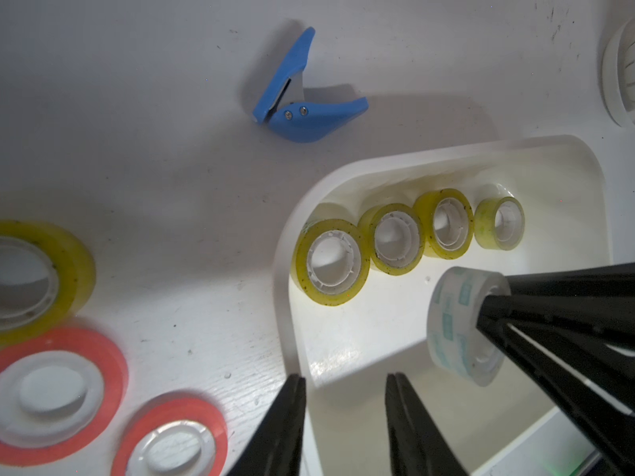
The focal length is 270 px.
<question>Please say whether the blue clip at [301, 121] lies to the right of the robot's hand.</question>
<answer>no</answer>
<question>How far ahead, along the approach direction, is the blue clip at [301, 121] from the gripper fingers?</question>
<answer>3.7 inches</answer>
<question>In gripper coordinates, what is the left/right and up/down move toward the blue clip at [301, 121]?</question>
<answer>left by 1.0 inches / up by 2.9 inches</answer>
